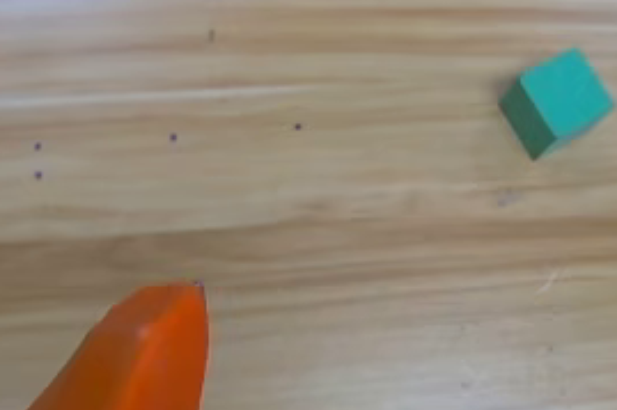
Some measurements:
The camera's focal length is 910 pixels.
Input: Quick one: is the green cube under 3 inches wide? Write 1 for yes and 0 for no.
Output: 1
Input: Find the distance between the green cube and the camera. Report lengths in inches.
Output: 19.1
